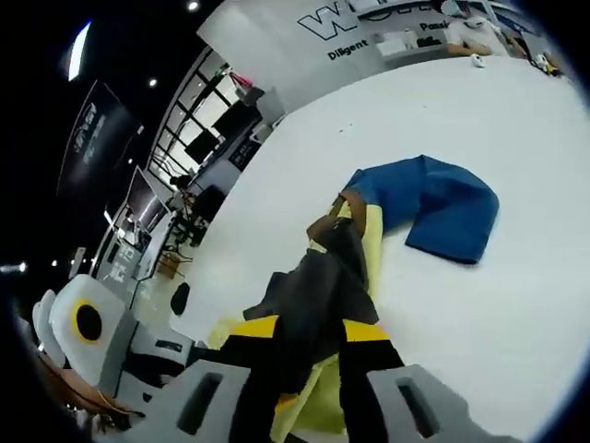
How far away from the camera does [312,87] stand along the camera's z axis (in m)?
0.910

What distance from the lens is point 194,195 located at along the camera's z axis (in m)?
2.658

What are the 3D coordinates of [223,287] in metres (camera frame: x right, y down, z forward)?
(-0.171, 0.117, 0.364)

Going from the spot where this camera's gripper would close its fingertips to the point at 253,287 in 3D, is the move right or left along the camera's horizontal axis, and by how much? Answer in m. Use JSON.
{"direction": "left", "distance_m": 0.101}

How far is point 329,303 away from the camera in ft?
0.390

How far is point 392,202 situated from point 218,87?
3.992 m

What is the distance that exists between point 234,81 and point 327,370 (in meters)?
2.861

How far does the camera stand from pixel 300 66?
5.943ft

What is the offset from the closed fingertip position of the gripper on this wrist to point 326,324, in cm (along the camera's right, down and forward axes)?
(0.2, 0.5, -1.3)

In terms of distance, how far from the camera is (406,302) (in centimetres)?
16.3

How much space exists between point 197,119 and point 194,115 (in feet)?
0.444

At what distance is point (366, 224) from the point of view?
0.708 ft

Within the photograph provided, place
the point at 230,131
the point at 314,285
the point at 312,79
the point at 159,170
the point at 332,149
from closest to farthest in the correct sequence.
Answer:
1. the point at 314,285
2. the point at 332,149
3. the point at 312,79
4. the point at 230,131
5. the point at 159,170

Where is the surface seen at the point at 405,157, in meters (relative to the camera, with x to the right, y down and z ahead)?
(0.161, -0.120, 0.272)

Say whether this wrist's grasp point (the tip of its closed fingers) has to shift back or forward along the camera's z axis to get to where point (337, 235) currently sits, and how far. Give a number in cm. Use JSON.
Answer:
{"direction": "forward", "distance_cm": 7.5}

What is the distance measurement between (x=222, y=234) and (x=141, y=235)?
438.4 centimetres

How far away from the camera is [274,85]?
6.559ft

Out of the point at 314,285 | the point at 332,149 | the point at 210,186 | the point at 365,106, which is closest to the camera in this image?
the point at 314,285

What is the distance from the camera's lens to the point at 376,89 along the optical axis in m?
0.530

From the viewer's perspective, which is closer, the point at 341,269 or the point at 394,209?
the point at 341,269

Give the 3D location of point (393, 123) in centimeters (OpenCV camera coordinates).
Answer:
(19.0, -23.5, 34.8)

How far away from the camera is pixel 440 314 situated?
5.31 inches

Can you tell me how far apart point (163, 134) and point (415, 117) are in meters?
5.702

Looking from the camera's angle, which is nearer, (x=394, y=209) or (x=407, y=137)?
(x=394, y=209)

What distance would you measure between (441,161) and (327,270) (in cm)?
24.2

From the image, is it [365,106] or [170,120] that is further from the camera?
[170,120]

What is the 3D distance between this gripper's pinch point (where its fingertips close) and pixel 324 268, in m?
0.030
